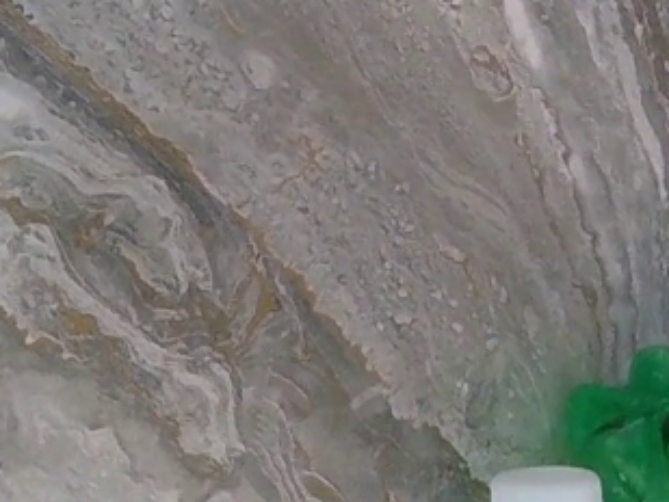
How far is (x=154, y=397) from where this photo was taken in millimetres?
201

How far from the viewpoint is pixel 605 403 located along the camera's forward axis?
26.9 centimetres

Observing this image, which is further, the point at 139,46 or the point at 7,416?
the point at 139,46

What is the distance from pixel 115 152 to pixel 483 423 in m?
0.14

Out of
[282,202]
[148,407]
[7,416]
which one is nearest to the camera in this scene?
[7,416]

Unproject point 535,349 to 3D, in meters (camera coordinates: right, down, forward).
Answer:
(0.067, 0.033, 0.286)

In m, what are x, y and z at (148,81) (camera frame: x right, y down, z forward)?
(-0.046, -0.042, 0.209)

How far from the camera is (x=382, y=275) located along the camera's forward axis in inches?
9.76

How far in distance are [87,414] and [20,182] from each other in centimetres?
5.4

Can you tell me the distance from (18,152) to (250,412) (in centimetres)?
8.5

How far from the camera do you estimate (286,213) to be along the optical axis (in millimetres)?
230

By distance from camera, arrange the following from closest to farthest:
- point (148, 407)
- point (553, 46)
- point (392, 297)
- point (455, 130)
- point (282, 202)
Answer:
point (148, 407), point (282, 202), point (392, 297), point (455, 130), point (553, 46)

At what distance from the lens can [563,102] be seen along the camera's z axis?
12.19 inches

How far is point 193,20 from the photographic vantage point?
21.8 cm

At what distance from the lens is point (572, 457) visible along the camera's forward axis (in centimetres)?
27.2

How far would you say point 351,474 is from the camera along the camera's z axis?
9.18 inches

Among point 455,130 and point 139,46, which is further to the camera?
point 455,130

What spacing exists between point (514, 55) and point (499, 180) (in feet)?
0.15

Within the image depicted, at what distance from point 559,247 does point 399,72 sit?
0.09 m

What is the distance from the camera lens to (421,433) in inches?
9.85

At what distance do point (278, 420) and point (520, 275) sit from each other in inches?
4.18

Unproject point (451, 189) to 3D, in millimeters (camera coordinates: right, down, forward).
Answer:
(37, -19, 269)
